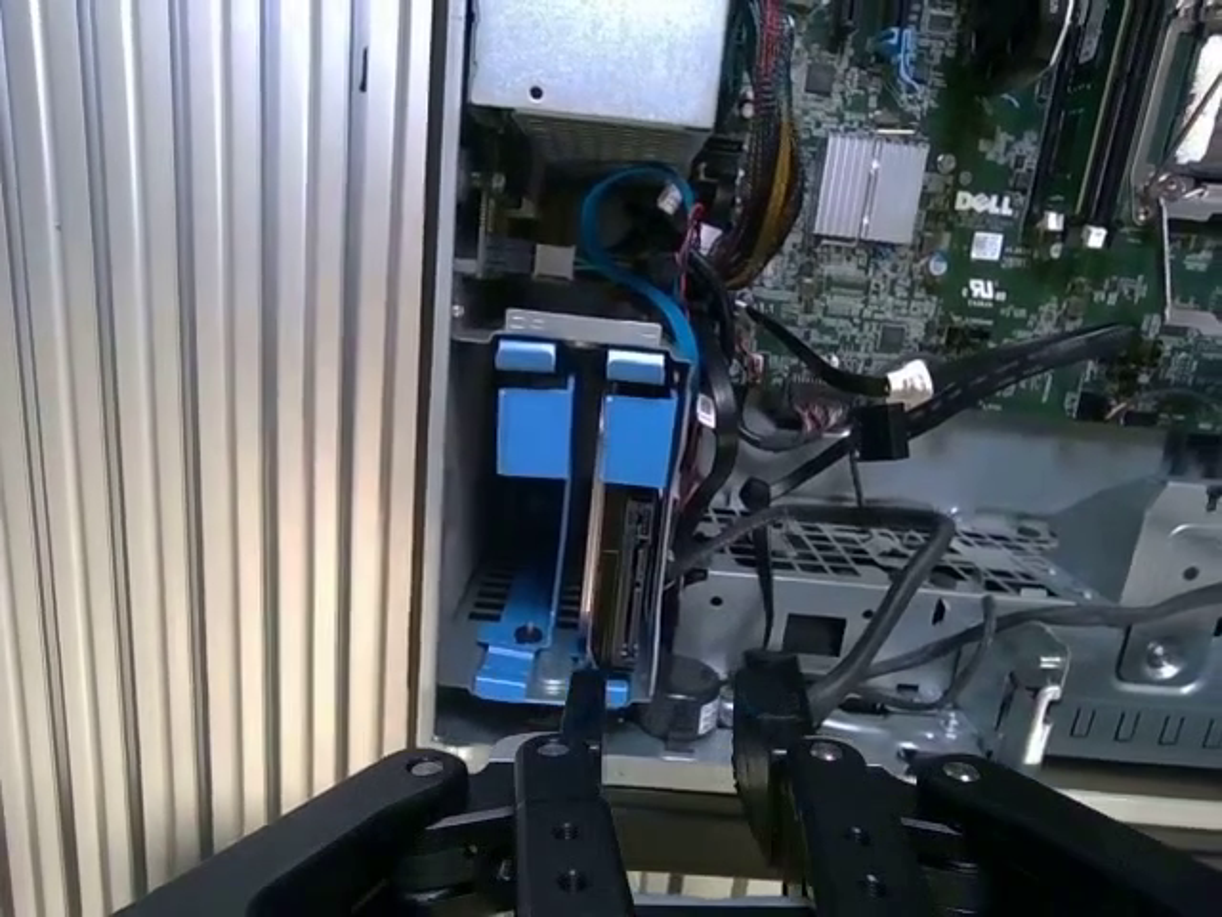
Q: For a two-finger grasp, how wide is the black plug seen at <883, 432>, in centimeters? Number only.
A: 1.3
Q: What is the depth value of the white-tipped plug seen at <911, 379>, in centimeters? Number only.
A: 22.9
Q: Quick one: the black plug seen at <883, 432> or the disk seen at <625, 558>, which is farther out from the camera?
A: disk
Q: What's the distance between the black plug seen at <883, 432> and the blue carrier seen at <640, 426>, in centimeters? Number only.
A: 6.8
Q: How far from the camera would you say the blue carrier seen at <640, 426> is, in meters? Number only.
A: 0.219
